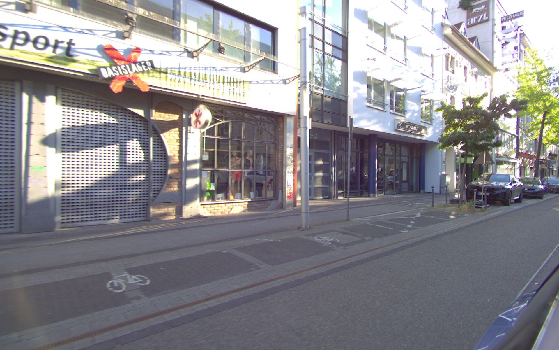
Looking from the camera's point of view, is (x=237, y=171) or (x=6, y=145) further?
(x=237, y=171)

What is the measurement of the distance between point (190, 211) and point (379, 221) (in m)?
5.92

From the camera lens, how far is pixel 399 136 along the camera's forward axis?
18521 millimetres

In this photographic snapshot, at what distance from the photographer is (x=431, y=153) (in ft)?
70.6

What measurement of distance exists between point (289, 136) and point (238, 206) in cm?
330

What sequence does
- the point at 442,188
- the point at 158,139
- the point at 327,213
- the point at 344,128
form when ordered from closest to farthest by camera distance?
the point at 158,139 → the point at 327,213 → the point at 344,128 → the point at 442,188

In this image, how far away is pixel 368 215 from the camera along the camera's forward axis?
9.97 meters

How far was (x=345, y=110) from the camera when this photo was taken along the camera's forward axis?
14271 millimetres

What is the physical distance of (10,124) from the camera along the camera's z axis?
660 centimetres

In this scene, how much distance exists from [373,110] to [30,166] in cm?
1414

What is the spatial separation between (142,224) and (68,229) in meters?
1.64

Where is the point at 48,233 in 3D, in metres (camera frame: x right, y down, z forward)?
(-5.15, 1.35, 6.54)

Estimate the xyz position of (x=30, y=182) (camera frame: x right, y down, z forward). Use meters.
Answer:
(-5.66, 0.23, 6.67)

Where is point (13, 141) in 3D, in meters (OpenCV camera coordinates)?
(-6.03, -0.66, 6.64)

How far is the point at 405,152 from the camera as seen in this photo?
75.4 ft

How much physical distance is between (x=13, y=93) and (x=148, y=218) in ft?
13.9

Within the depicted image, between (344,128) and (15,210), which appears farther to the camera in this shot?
(344,128)

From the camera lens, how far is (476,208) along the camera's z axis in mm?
12114

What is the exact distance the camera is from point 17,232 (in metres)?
6.56

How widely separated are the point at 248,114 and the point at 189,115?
9.90 feet

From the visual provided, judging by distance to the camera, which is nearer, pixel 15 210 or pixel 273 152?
pixel 15 210

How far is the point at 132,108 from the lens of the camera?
811cm

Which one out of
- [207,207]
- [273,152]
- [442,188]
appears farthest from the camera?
[442,188]
